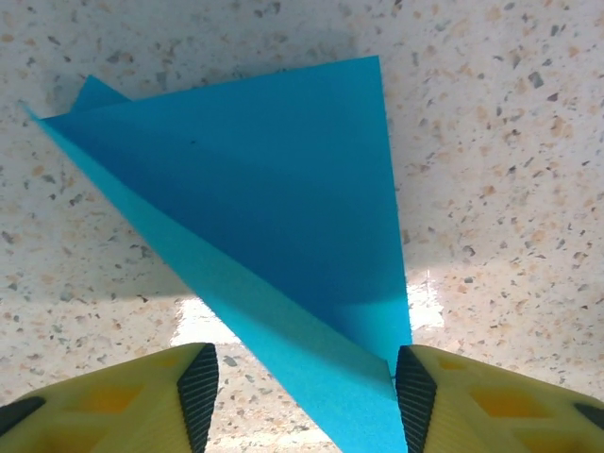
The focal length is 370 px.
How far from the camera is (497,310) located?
0.407ft

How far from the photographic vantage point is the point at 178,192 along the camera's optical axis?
0.311ft

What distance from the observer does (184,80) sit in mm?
92

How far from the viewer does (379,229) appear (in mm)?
104

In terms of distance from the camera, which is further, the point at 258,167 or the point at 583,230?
the point at 583,230

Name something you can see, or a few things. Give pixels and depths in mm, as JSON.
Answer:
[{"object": "paper plane", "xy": [275, 198], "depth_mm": 99}]

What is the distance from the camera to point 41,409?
6.1cm

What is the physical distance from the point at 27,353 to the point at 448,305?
0.439 ft

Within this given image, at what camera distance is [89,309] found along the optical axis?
0.109 meters

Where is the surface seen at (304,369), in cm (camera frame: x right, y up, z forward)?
(0.1, -4.5, 11.4)

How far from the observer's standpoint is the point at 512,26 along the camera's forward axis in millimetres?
96

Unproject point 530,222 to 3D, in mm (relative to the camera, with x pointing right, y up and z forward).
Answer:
(72, 1, 115)

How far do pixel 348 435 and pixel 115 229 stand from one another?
104 mm

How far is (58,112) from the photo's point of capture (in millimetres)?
92

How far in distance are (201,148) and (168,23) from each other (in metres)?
0.031

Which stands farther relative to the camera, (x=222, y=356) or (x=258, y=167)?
(x=222, y=356)

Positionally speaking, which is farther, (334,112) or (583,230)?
(583,230)

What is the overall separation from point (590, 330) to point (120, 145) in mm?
165
